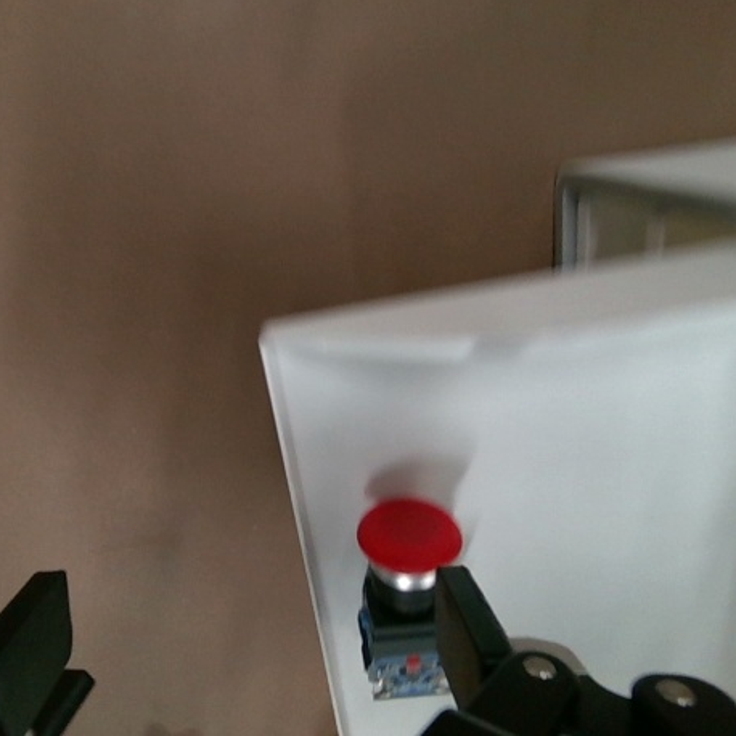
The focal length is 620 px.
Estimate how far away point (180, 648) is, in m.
0.464
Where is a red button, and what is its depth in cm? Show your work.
Location: (407, 534)
Endpoints: (357, 535), (462, 535)
Size in pixels = 462 - 357 = 105 px
Physical size ≈ 3.9 cm
Distance from the camera = focal length × physical size / size in pixels = 620 × 3.9 / 105 = 23.0 cm
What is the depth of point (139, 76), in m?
0.319
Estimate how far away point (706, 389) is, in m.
0.234
